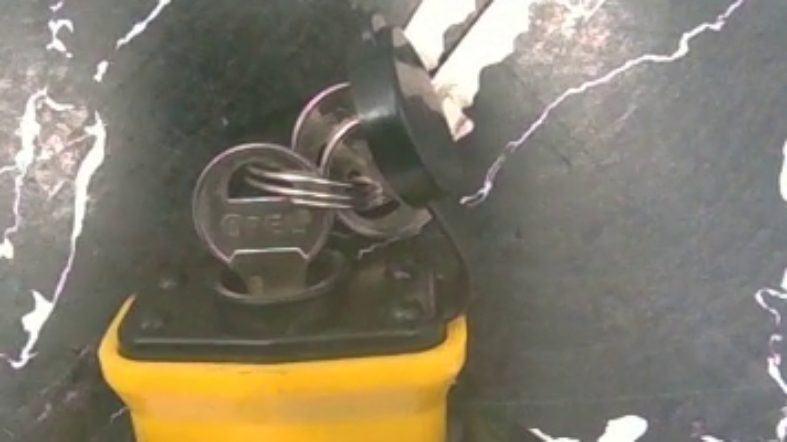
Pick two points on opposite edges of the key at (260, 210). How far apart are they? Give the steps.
True size ~ 2.1 cm
Opposite edges: (240, 147), (286, 292)
Size in the image = sqrt((286 - 240)**2 + (292 - 147)**2) = 152 px
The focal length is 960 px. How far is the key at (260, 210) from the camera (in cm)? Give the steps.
Distance = focal length * true size / size in the image = 960 * 2.1 / 152 = 13.3 cm
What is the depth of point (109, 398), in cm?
16.0
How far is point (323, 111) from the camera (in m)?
0.140
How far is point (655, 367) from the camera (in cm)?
15.4
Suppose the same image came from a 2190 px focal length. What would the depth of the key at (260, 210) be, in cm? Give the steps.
Distance = focal length * true size / size in the image = 2190 * 2.1 / 152 = 30.3 cm
